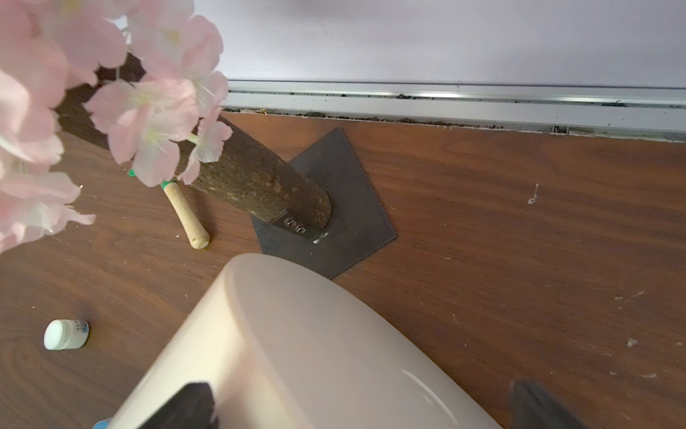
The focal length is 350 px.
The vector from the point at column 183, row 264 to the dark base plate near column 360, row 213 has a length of 0.238 m.
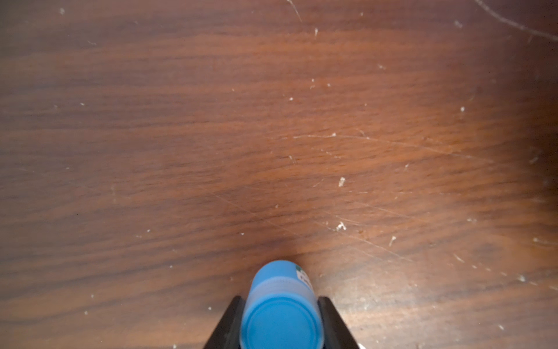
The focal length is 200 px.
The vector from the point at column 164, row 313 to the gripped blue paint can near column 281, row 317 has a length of 0.078 m.
